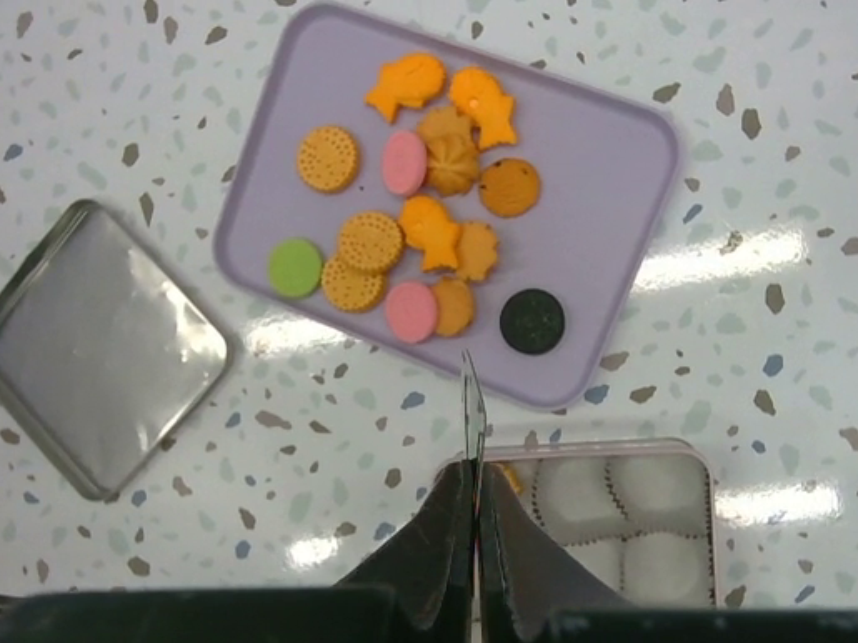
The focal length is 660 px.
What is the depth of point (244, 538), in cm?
52.2
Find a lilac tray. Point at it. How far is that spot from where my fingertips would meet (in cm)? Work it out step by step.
Where the fingertips would meet: at (476, 482), depth ≈ 14.9 cm
Lilac tray: at (600, 150), depth ≈ 45.5 cm
Ahead = object depth - fingertip depth = 45.5 - 14.9 = 30.6 cm
Right of the fingertips ≈ 8.3 cm
Down from the fingertips ≈ -19.4 cm
Distance = √(ahead² + right² + down²) = √(30.6² + 8.3² + (-19.4)²) = 37.2 cm
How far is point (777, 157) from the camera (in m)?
0.439
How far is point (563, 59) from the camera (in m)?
0.458
